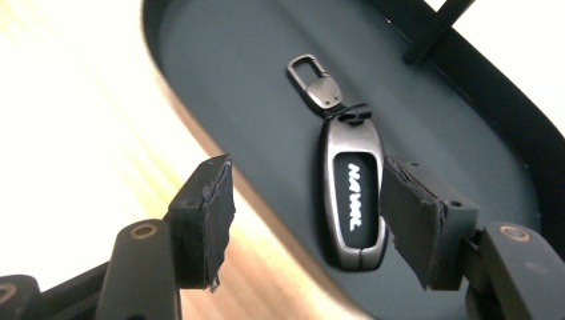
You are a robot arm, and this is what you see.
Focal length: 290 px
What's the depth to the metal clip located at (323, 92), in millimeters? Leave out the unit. 188
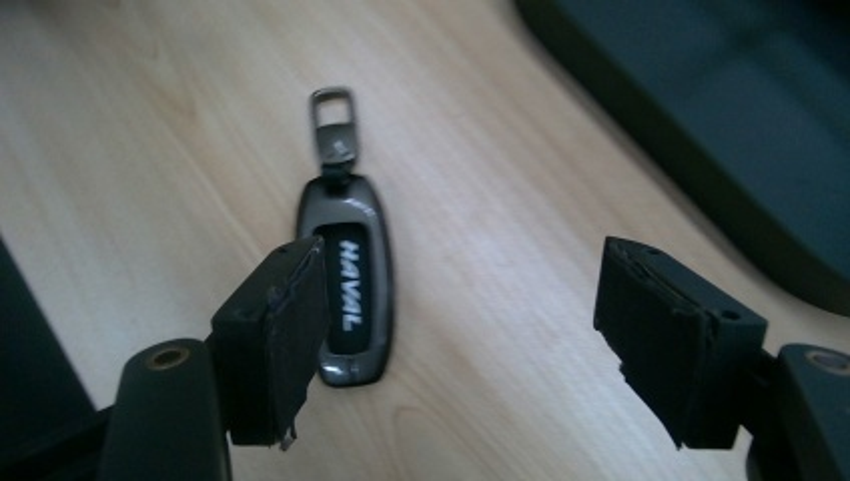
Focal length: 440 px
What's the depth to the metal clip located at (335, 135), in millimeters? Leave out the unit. 206
